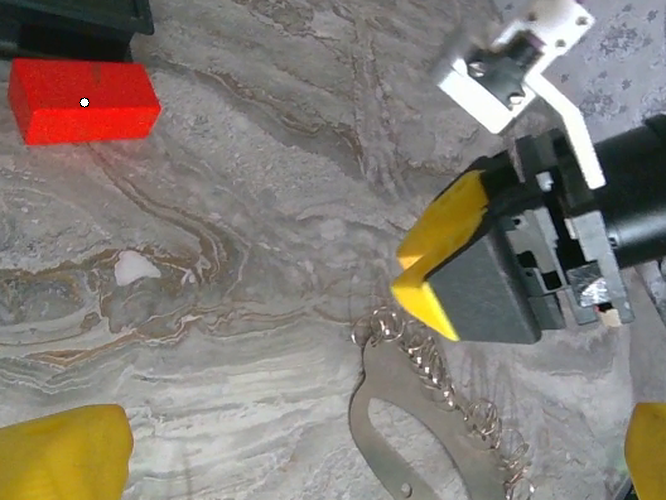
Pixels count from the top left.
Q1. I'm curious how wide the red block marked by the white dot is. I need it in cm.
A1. 4.0

